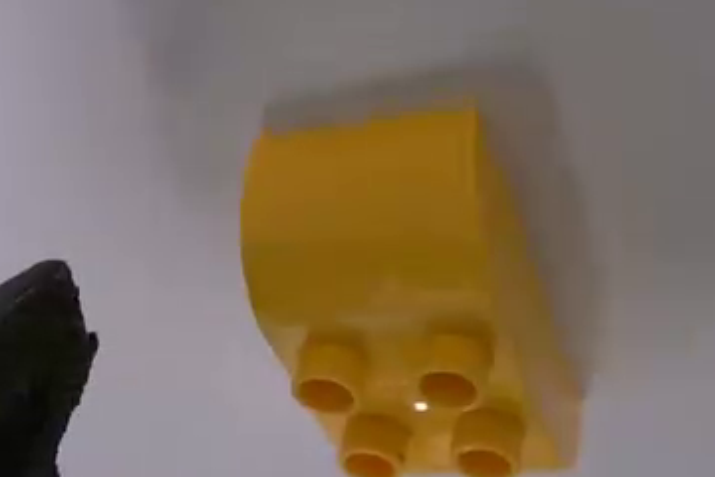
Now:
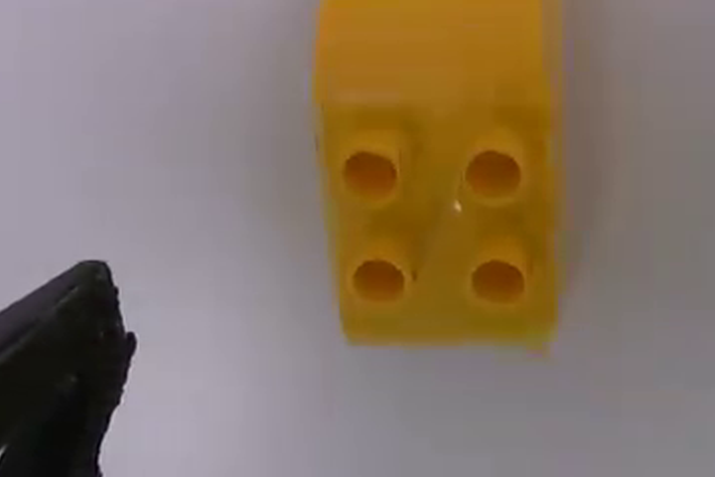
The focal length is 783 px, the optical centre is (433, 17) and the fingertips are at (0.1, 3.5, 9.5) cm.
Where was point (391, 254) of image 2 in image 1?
[373, 448]
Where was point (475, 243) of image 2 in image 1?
[452, 433]
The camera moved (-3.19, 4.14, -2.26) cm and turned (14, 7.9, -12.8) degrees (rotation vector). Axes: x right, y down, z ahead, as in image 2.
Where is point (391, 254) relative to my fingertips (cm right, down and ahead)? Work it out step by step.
Match in image 1: (373, 448)
Lens distortion: small
With the camera's turn undone = (373, 448) rotated by (-14, -7.9, 12.8) degrees = (99, 717)
Disparity in y = 717 - 254 = 463 px
Pixels from centre = 717 - 17 = 700 px
Depth = (focal length * move down - pixels from centre * move ahead) / disparity = (783 * 4.14 - 700 * (-2.26)) / 463 = (3241.62 - (-1582)) / 463 = 4823.62 / 463 = 10.4 cm
Right of the camera = (x - centre x) * depth / focal length = (391 - 433) * 10.4 / 783 = -0.6 cm
Down from the camera = (y - centre y) * depth / focal length = (254 - 17) * 10.4 / 783 = 3.1 cm
From the fingertips = (right, down, depth) - fingertips = (-0.6, 3.1, 10.4) - (0.1, 3.5, 9.5) = (-0.7, -0.4, 0.9) cm
Would the fingertips close on that exact spot? maybe
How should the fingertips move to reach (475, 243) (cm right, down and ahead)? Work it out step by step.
Match in image 1: (452, 433)
Lens distortion: small
With the camera's turn undone = (452, 433) rotated by (-14, -7.9, 12.8) degrees = (201, 709)
Disparity in y = 709 - 243 = 466 px
Pixels from centre = 709 - 17 = 692 px
Depth = (focal length * move down - pixels from centre * move ahead) / disparity = (783 * 4.14 - 692 * (-2.26)) / 466 = (3241.62 - (-1563.92)) / 466 = 4805.54 / 466 = 10.3 cm
Right of the camera = (x - centre x) * depth / focal length = (475 - 433) * 10.3 / 783 = 0.6 cm
Down from the camera = (y - centre y) * depth / focal length = (243 - 17) * 10.3 / 783 = 3.0 cm
From the fingertips = (right, down, depth) - fingertips = (0.6, 3.0, 10.3) - (0.1, 3.5, 9.5) = (0.5, -0.5, 0.8) cm
Would the fingertips close on that exact spot? maybe
